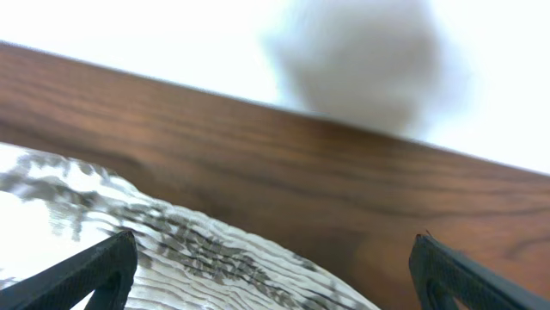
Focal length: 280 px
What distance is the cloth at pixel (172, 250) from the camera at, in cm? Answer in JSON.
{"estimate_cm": 12.8}
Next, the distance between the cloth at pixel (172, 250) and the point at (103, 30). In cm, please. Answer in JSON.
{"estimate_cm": 11.4}
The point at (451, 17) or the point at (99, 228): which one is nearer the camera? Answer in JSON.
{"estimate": "point at (451, 17)"}
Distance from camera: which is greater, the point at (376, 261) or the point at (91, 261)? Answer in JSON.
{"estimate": "point at (376, 261)"}
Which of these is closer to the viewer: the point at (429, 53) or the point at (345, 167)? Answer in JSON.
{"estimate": "point at (429, 53)"}
